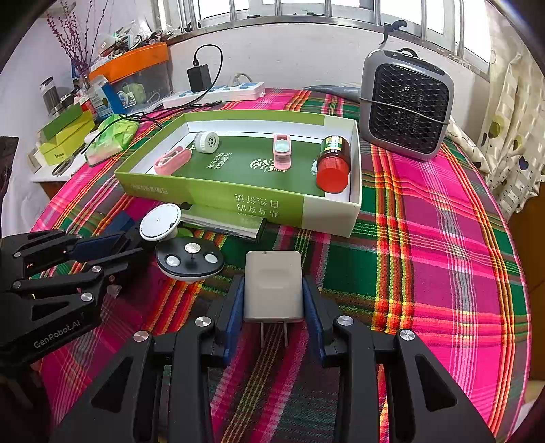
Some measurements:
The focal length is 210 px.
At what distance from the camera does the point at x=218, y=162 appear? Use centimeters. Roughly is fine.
Approximately 22cm.

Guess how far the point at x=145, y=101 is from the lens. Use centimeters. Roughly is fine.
48cm from the camera.

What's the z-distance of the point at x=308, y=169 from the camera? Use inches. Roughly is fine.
Its depth is about 8in.

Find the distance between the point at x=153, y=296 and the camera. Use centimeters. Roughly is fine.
Estimated at 13cm.

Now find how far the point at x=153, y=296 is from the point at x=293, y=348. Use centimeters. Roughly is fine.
10cm or so.

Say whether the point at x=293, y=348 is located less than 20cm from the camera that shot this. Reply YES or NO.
YES

